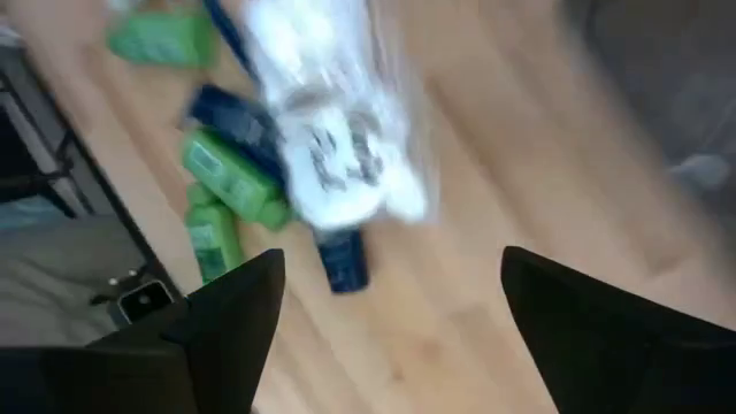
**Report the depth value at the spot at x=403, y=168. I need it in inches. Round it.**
About 8 inches

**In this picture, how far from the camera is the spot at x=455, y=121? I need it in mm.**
About 213 millimeters

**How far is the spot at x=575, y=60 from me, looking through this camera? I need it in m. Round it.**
About 0.18 meters

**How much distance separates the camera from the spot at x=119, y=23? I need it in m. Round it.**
About 0.27 meters

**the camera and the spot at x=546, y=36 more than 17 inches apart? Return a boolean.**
False

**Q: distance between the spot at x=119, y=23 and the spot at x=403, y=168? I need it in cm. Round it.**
About 24 centimeters

